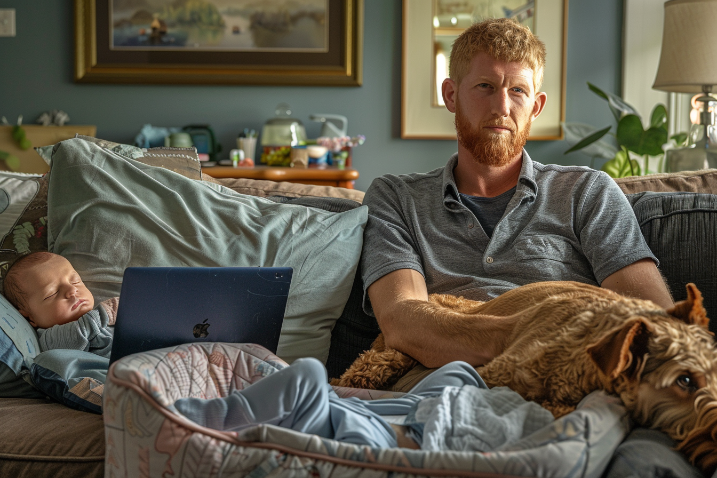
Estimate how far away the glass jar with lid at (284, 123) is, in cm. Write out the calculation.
Edges: (261, 135), (306, 135)
Actual size ≈ 23.4 cm
Size in the image = 306 - 261 = 45 px
Focal length ≈ 620 px
Depth = focal length × actual size / size in the image = 620 × 23.4 / 45 = 322.4 cm
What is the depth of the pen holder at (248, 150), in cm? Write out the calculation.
Edges: (253, 137), (253, 161)
Actual size ≈ 12.6 cm
Size in the image = 161 - 137 = 24 px
Depth = focal length × actual size / size in the image = 620 × 12.6 / 24 = 325.5 cm
